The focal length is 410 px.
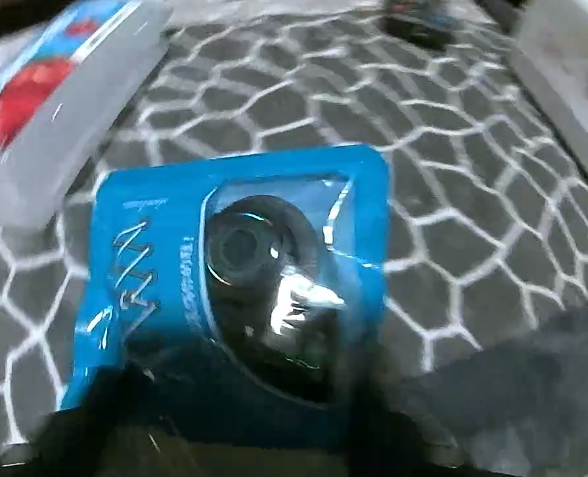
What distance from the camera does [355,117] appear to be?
0.608ft

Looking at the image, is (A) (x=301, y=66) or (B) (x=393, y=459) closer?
(B) (x=393, y=459)

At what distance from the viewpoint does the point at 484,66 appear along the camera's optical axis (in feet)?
0.78

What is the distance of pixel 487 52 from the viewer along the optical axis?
251mm

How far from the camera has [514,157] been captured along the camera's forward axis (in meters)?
0.19

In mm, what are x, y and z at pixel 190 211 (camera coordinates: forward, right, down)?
(122, -31, -9)

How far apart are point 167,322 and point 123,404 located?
0.03 metres

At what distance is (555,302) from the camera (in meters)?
0.14

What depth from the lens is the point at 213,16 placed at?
232mm

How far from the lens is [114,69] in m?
0.16

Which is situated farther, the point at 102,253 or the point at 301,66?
the point at 301,66

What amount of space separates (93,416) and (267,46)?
20.5 cm

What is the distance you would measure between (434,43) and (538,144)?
0.317ft

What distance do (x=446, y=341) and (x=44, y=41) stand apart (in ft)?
0.65

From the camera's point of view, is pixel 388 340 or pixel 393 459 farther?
pixel 388 340

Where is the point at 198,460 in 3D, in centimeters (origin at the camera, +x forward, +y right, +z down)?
(9.2, -2.3, 5.8)

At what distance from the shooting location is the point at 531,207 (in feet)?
0.56
